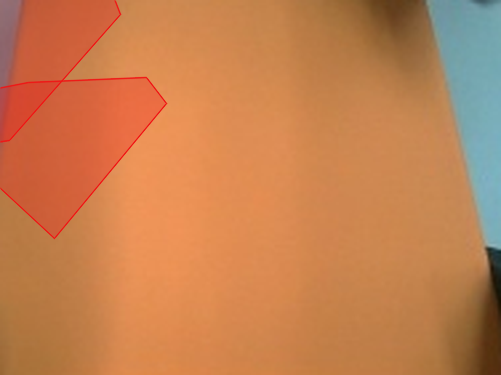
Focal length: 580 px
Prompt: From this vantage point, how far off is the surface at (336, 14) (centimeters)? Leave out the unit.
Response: 10.0

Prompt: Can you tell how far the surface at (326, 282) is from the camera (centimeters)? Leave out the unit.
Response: 7.8

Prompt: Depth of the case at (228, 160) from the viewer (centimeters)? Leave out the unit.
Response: 8.4

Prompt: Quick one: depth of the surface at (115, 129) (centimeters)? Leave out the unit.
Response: 8.4

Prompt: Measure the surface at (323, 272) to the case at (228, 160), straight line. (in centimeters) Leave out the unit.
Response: 2.1

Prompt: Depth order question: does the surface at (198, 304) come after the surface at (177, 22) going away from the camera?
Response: No.

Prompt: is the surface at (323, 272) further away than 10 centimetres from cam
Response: No.

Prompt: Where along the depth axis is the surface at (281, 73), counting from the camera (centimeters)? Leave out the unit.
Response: 9.3

